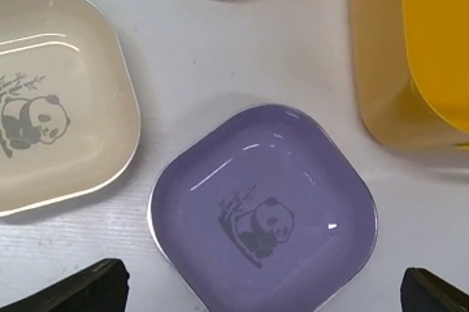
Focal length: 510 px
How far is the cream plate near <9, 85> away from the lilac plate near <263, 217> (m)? 0.20 meters
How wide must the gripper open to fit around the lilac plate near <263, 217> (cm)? 14 centimeters
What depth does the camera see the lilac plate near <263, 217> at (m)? 0.39 meters
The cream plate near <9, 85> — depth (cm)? 36 centimeters
